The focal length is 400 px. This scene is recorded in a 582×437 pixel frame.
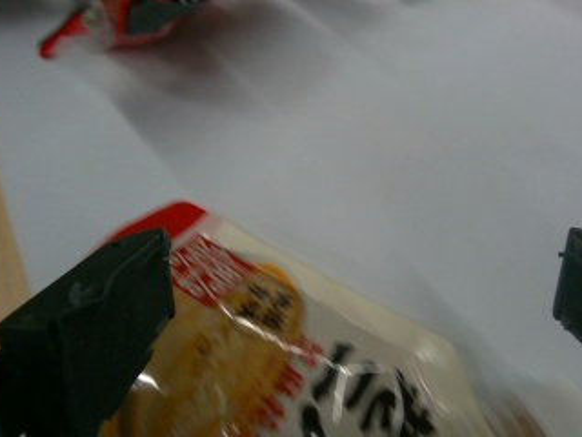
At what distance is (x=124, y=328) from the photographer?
0.072 meters

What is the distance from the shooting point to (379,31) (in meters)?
0.211

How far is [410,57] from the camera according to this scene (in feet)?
0.649

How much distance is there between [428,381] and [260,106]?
5.70 inches

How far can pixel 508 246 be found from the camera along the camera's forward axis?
139mm

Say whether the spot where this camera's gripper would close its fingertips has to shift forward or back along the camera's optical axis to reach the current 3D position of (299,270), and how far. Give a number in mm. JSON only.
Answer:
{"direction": "forward", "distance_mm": 31}

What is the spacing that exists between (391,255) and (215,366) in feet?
0.238

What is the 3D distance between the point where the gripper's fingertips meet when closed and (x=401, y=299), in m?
0.040

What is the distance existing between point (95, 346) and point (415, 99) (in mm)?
167

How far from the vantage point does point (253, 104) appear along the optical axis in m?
0.199

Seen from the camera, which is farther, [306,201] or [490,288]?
[306,201]

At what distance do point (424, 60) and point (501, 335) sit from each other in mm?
138

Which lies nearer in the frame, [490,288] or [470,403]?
[470,403]

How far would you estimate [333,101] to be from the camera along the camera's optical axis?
0.628 ft

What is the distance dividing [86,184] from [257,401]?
0.135m

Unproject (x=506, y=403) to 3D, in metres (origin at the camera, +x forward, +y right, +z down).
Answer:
(0.103, 0.059, 0.051)

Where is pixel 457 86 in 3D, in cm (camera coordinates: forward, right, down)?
(18.3, 8.0, -6.4)

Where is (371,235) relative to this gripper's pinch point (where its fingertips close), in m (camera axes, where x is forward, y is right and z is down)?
(0.041, 0.012, 0.000)

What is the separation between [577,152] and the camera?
0.154 meters

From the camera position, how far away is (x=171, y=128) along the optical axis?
200mm

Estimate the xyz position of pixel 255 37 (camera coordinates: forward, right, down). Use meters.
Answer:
(0.225, -0.019, -0.102)

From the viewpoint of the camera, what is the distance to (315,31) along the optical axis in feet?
0.720

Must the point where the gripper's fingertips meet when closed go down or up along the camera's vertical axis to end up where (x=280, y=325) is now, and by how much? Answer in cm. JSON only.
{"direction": "down", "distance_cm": 2.6}

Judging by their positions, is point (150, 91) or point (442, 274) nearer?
point (442, 274)

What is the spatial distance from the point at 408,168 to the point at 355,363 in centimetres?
8.7

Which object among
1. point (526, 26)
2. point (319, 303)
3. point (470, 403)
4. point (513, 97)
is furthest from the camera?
point (526, 26)

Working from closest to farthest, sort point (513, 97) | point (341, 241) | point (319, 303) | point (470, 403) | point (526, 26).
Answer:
point (470, 403)
point (319, 303)
point (341, 241)
point (513, 97)
point (526, 26)
